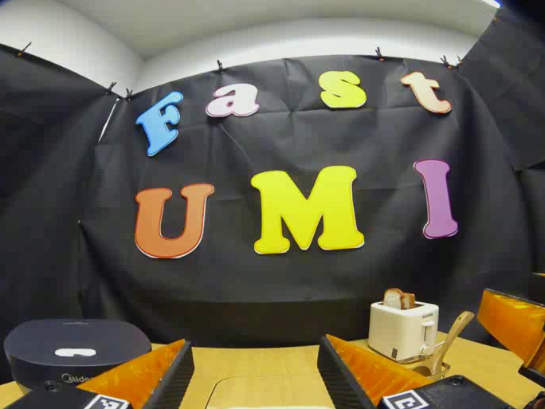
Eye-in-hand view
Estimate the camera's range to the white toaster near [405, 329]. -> I'd estimate 42 cm.
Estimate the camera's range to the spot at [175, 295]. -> I'd estimate 68 cm.
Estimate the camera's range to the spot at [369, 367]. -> I'd estimate 9 cm.
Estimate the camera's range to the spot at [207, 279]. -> I'd estimate 69 cm.
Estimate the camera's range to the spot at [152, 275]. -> I'd estimate 71 cm.
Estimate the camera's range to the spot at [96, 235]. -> I'd estimate 77 cm.
